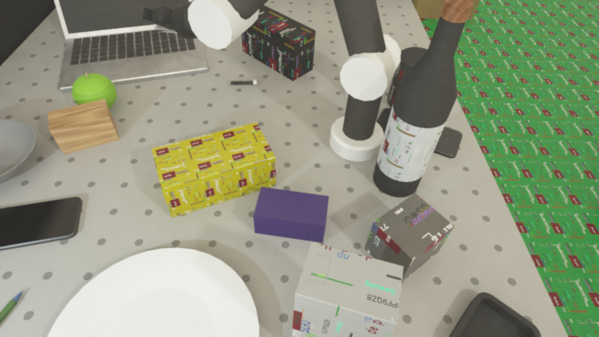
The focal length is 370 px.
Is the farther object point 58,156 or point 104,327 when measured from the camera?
point 58,156

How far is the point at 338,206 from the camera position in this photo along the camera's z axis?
58.8cm

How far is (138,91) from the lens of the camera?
2.498 feet

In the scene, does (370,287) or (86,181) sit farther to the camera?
(86,181)

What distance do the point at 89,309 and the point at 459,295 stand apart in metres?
0.472

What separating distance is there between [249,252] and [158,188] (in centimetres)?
19.1

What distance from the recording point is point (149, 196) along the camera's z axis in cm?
58.6

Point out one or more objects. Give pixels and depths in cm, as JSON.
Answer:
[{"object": "box", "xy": [214, 168], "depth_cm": 53.8}, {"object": "laptop", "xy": [123, 43], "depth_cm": 85.7}, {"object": "bottle", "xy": [421, 107], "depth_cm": 47.1}]

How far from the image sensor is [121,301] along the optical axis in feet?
1.536

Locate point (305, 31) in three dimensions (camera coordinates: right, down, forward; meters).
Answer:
(0.013, -0.282, 0.765)

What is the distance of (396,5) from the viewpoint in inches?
42.43

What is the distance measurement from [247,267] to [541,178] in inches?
75.21

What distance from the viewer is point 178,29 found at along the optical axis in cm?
59.6

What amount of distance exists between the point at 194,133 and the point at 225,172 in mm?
186

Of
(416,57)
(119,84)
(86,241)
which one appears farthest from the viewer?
(119,84)

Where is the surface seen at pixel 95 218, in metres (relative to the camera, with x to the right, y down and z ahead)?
(-0.304, 0.075, 0.554)

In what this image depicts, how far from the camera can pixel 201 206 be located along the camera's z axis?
570 mm

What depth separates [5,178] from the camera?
0.560 metres
